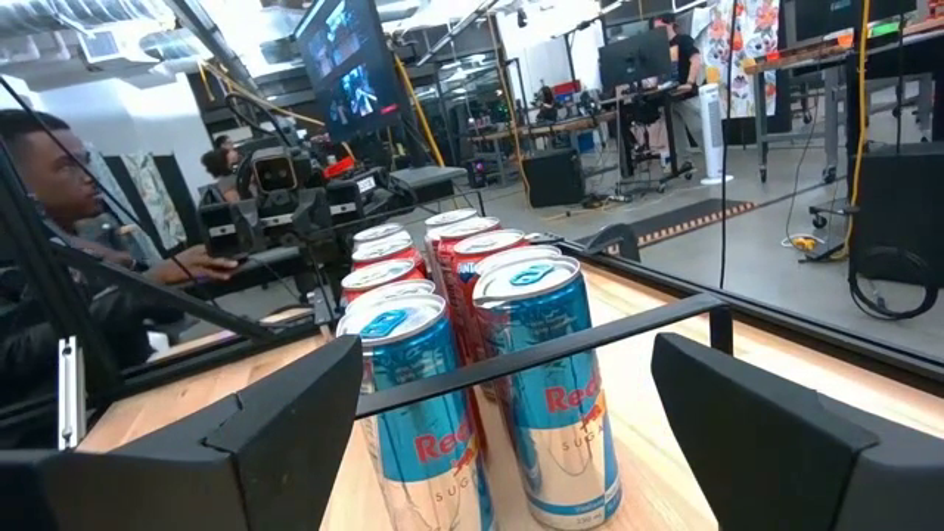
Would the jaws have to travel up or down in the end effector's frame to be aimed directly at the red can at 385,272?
down
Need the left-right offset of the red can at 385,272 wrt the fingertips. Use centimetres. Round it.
left by 7 centimetres
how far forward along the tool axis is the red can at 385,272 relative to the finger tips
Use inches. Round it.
9 inches
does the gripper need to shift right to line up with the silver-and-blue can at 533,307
yes
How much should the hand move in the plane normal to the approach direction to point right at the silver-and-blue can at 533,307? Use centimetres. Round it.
right by 2 centimetres, then down by 4 centimetres
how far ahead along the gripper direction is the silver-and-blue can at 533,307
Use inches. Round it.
4 inches
